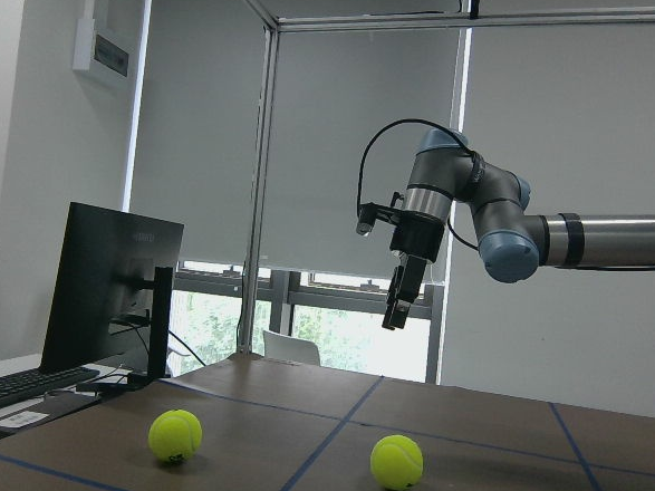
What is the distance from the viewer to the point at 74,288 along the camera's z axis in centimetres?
97.0

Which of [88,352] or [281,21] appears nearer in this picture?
[88,352]

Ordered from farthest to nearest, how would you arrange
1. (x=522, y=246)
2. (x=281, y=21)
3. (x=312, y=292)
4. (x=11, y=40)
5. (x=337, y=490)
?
(x=312, y=292), (x=11, y=40), (x=281, y=21), (x=522, y=246), (x=337, y=490)

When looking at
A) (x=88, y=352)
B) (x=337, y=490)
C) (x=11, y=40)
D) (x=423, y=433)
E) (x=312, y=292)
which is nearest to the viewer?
(x=337, y=490)

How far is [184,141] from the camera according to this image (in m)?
2.811

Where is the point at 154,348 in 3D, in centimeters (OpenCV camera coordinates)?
(-39.2, 23.4, 117.7)

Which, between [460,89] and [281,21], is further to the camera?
[460,89]

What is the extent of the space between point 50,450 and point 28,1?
2.141 metres

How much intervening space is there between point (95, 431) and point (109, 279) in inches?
15.57

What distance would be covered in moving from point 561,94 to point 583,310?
959mm

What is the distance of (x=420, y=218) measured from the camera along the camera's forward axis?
2.508 ft

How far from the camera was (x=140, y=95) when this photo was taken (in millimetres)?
2869

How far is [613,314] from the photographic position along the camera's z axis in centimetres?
219.8

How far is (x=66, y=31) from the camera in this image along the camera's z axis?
237.0 centimetres

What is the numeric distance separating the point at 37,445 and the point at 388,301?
1.713 feet

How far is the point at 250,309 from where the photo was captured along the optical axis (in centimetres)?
141.4

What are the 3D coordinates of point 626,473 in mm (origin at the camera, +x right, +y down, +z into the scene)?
(465, 355, 798)

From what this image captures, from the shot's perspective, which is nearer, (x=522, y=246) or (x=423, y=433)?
(x=522, y=246)

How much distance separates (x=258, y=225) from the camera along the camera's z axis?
1416 mm

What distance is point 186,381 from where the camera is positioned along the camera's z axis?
1.076 m

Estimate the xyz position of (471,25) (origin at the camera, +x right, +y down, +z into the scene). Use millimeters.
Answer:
(358, -548, 1283)

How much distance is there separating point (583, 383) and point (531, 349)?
0.246 metres

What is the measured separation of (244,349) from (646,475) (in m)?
0.951
